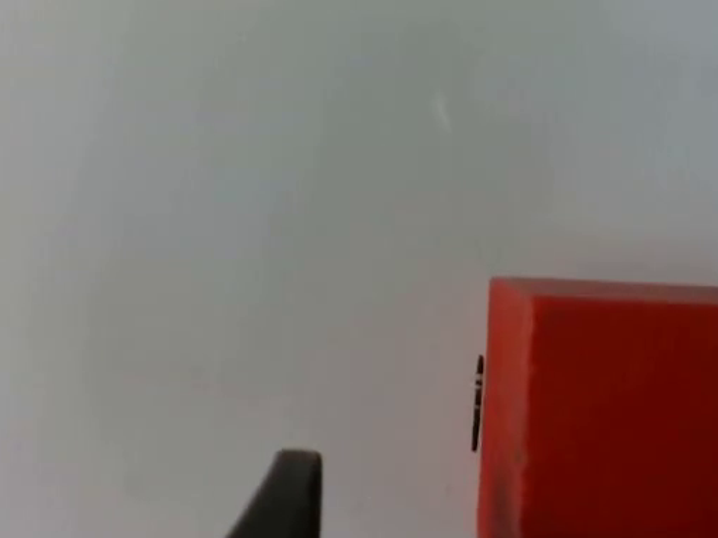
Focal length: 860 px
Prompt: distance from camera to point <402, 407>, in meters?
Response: 0.17 m

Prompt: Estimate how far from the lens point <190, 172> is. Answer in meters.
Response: 0.17 m

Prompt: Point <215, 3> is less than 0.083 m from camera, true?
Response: no

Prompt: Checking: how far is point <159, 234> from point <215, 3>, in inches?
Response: 2 in

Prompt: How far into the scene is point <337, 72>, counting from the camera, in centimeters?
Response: 17 cm

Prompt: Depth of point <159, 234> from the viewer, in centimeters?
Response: 17 cm

